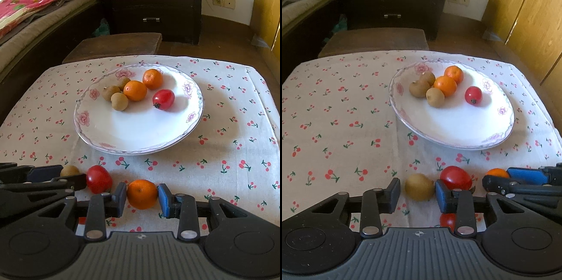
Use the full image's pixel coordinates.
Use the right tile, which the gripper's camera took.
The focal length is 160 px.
Depth of the point at 370,137 from the viewer?
[A] 89.5 cm
[B] 42.2 cm
[C] 9.4 cm
[D] 19.9 cm
Answer:
[D] 19.9 cm
What's the range from the camera to the orange located at 497,172?
[A] 23.4 cm
[B] 16.5 cm
Answer:
[B] 16.5 cm
The brown fruit located at 419,187 is it farther from camera than the white flowered plate located at 494,140?
[A] Yes
[B] No
Answer:
[B] No
Roughly how far is the orange located at 497,172 from the dark wooden stool located at 376,40 in the actual scene?
[A] 39.5 cm
[B] 58.5 cm
Answer:
[A] 39.5 cm
In terms of distance from the camera, does the red tomato located at 455,177 exceed the dark wooden stool located at 376,40?
[A] Yes
[B] No
Answer:
[B] No
